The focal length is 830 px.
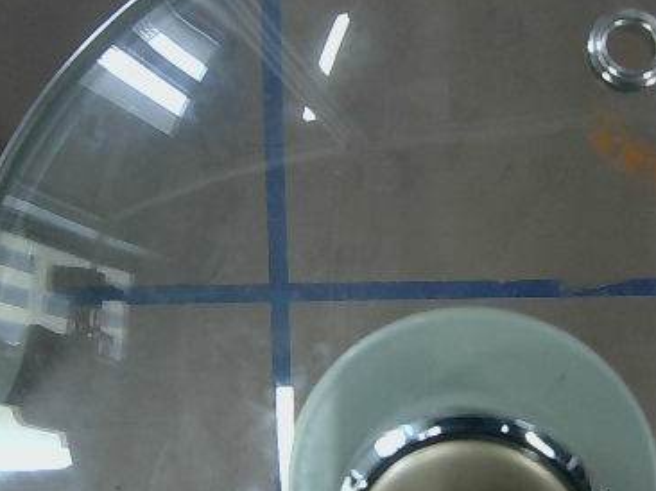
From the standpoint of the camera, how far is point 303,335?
44.1cm

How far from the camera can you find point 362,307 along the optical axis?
44.3 centimetres

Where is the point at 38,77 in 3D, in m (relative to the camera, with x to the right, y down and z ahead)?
(-0.147, -0.085, 0.442)

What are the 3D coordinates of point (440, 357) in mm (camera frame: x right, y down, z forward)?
(20, 20, 150)

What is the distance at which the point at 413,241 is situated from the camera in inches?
16.83

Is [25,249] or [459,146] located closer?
[25,249]

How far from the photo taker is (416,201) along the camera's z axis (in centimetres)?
41.2

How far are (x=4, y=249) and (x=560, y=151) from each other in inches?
11.06

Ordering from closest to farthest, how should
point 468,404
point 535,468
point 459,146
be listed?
1. point 535,468
2. point 468,404
3. point 459,146

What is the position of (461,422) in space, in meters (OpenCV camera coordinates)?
(0.021, 0.028, 0.131)

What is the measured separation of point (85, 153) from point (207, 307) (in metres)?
0.218

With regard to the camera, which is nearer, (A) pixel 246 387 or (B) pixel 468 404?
(B) pixel 468 404

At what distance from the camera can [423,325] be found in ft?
0.497

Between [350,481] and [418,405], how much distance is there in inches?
0.88

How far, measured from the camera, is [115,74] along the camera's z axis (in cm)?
20.3

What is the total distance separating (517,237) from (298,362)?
0.132m

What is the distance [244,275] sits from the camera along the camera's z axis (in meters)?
0.433

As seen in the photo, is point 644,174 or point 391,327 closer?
point 391,327

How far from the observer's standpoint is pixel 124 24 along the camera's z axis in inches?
7.69

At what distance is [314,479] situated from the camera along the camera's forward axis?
0.502 ft

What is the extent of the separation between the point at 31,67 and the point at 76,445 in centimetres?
27.2

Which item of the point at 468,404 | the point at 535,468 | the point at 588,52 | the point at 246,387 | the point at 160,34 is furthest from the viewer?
the point at 246,387

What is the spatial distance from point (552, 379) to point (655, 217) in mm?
312
